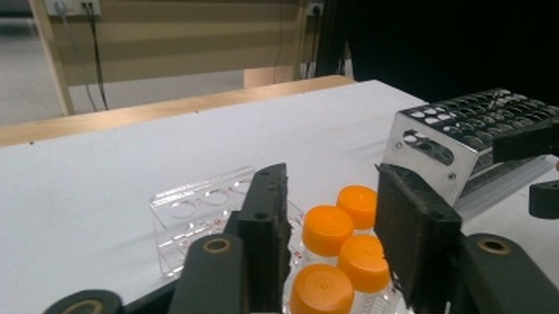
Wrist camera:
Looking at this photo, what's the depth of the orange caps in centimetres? 13.8 centimetres.
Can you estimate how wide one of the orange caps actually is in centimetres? 1.9 centimetres.
